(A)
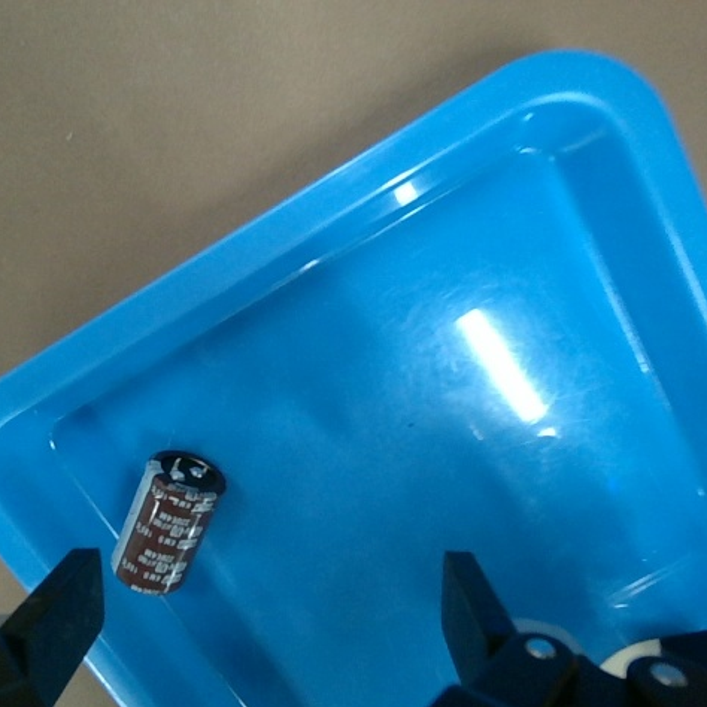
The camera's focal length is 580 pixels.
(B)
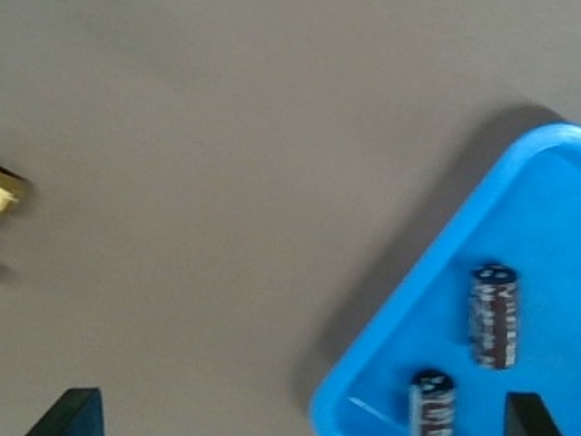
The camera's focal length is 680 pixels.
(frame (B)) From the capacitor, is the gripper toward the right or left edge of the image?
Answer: left
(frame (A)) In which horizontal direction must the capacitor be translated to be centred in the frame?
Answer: right
